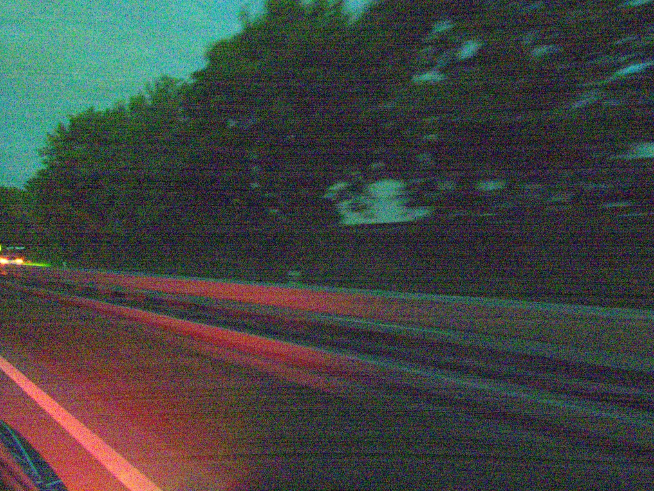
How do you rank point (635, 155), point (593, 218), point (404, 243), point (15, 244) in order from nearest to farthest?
point (635, 155)
point (593, 218)
point (404, 243)
point (15, 244)

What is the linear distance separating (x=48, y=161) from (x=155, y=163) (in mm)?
23162

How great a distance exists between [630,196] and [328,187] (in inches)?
674

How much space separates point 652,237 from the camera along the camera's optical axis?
43.4 feet

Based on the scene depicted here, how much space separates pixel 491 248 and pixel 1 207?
281 feet

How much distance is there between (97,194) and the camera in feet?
143

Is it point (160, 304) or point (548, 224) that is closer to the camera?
point (160, 304)

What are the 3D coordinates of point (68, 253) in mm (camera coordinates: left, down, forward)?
(34436, 1025, 55989)

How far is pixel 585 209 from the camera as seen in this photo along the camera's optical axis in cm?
1404

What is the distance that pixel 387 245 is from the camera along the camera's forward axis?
22.3m

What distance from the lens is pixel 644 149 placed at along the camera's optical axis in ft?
40.4

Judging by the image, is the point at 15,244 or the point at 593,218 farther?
the point at 15,244

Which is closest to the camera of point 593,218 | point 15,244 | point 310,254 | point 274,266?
point 593,218

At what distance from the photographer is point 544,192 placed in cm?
1658

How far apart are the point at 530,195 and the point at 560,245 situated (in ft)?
7.20

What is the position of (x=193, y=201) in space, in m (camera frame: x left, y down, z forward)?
(9.84, -3.14, 30.50)

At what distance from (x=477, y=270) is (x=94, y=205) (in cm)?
3572

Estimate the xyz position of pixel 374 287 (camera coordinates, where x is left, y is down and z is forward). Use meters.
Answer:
(-2.25, 1.92, 19.19)

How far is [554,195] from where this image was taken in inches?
588

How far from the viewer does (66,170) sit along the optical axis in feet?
146

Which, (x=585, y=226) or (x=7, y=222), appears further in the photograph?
(x=7, y=222)

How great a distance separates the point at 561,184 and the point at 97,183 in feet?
146

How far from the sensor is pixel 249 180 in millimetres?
25493
